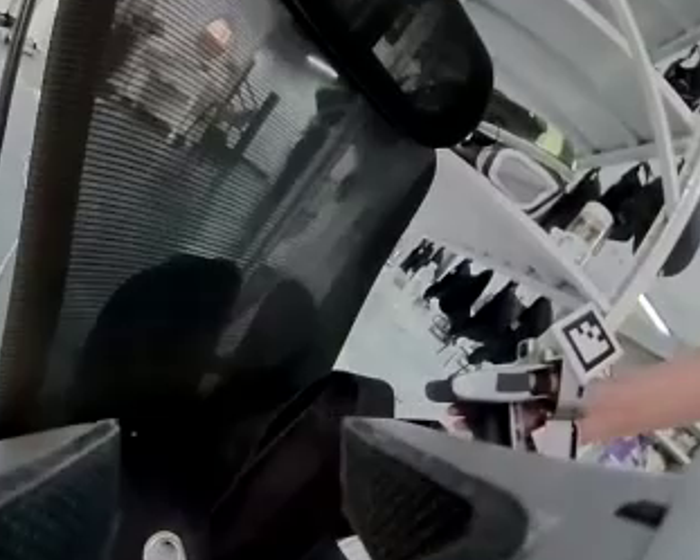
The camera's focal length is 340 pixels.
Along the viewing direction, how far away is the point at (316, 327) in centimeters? 46.7 centimeters
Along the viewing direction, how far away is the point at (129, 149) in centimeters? 17.8 centimeters
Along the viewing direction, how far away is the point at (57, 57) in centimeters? 11.9 centimeters
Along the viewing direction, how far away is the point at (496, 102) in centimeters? 67.7 centimeters
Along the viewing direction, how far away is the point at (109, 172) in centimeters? 17.2 centimeters
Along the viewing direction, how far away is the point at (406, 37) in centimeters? 34.1 centimeters
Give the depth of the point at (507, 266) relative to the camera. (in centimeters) 106.5 centimeters
